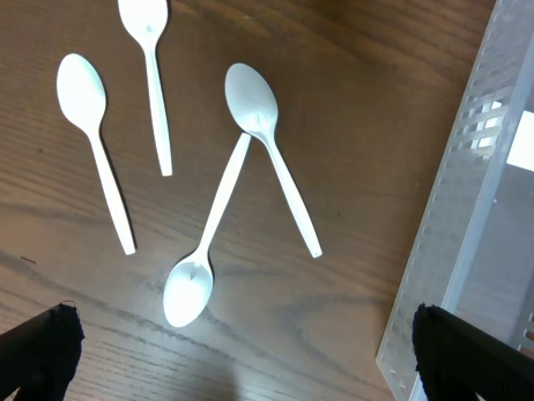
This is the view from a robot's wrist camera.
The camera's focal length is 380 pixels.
**Sighting down the gripper, is the white spoon at pixel (82, 98) within 0.05 meters of that line? Answer yes or no.**
no

**how far ahead along the gripper direction is the white spoon at pixel (82, 98)
(in m)**
Roughly 0.230 meters.

